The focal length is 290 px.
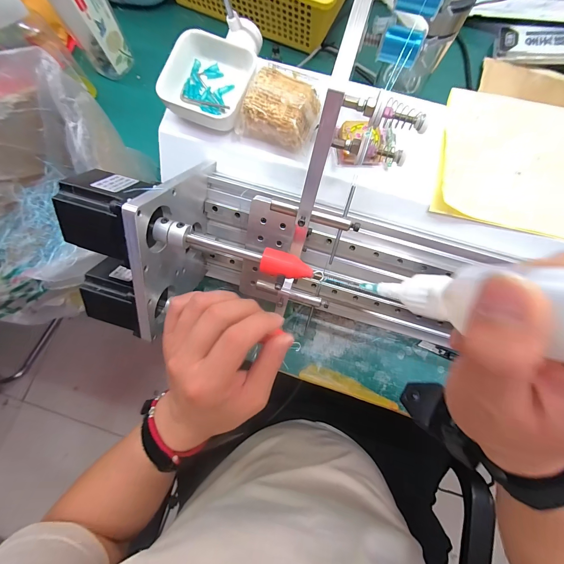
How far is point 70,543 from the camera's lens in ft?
0.84

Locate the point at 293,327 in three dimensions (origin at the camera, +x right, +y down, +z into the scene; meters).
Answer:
(0.015, 0.063, 0.393)

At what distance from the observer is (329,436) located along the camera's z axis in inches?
17.81

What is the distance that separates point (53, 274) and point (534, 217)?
50.4 centimetres

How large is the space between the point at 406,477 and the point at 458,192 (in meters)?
0.54

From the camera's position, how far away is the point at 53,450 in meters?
1.22

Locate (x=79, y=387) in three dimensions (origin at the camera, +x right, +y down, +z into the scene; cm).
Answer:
(-86.9, 45.2, 122.7)

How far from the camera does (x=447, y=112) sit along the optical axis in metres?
0.30

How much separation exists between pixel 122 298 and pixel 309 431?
1.195 feet

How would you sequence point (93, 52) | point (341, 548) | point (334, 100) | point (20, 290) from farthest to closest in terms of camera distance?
point (93, 52)
point (20, 290)
point (341, 548)
point (334, 100)

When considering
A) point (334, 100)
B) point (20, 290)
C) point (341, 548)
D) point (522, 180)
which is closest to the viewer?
point (334, 100)

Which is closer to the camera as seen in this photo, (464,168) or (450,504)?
(464,168)

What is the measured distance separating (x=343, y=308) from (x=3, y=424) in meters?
1.62

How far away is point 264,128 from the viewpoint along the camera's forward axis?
10.65 inches

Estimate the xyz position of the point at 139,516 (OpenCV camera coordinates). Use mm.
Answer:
(-160, 265, 321)

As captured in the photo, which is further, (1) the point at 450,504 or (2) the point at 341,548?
(1) the point at 450,504

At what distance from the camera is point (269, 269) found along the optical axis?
0.703ft

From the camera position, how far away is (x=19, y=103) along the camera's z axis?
0.30 m

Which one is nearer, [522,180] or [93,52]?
[522,180]

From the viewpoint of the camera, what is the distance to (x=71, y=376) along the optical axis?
119.8 cm

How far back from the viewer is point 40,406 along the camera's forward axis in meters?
1.20

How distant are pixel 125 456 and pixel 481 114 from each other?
20.95 inches

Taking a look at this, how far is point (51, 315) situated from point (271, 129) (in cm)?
34.3
